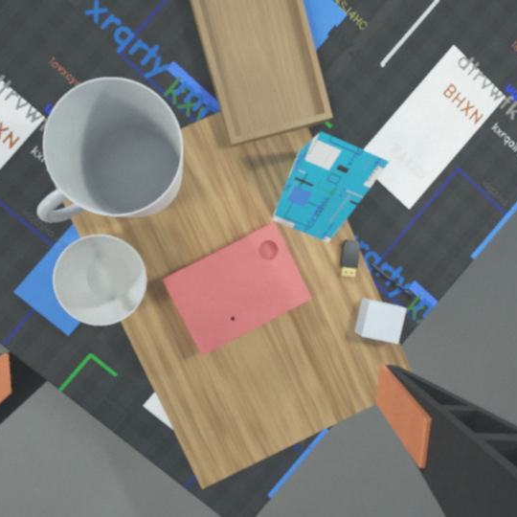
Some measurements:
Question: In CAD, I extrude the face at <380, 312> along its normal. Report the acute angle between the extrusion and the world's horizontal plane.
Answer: 90 degrees.

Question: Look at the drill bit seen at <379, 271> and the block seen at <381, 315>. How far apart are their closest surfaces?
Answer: 14 mm.

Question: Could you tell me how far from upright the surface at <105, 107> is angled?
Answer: 3 degrees.

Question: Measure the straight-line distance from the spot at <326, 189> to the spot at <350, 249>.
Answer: 76 mm.

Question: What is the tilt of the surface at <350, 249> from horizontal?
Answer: 1 degree.

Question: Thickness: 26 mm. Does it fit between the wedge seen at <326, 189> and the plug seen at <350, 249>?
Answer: No.

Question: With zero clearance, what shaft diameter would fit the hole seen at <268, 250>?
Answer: 20 mm.

